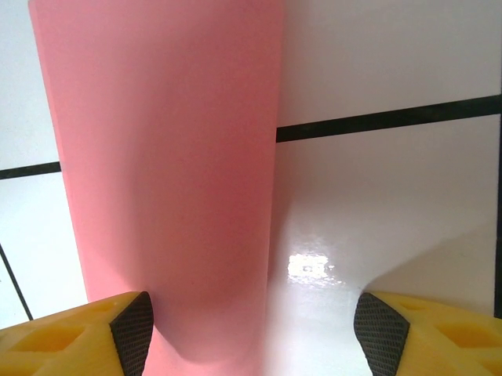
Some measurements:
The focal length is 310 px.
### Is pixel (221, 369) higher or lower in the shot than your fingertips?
lower

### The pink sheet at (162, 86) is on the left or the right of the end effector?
left

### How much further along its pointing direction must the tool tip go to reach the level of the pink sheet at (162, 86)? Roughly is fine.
0.02 m

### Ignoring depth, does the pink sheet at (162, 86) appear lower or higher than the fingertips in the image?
higher

